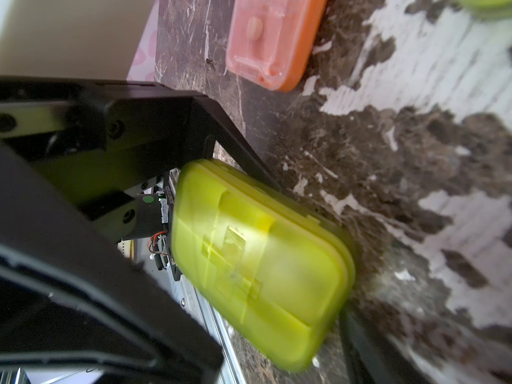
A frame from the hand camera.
Q1. I want to touch the orange pillbox seen at (274, 34). How should I move, in my own frame?
A1. right by 0.3 inches / up by 4.0 inches / forward by 2.6 inches

